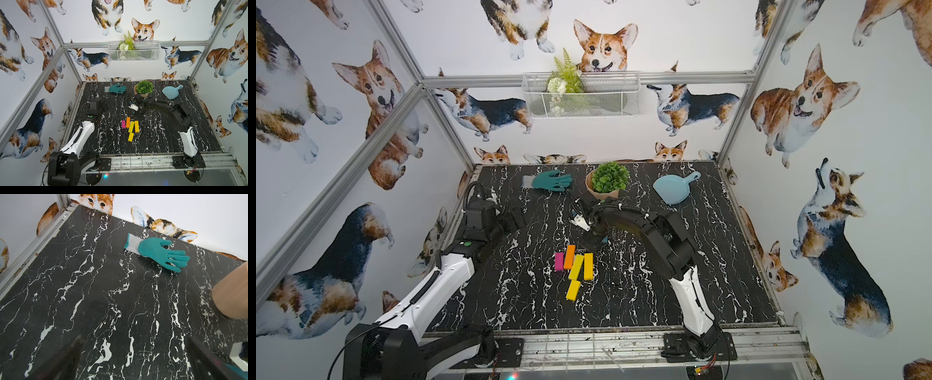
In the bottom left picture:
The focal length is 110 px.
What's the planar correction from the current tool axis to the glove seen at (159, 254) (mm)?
Move the gripper 79 mm to the right and 5 mm up.
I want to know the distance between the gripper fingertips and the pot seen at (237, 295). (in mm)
303 mm.
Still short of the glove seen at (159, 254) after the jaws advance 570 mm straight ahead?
no
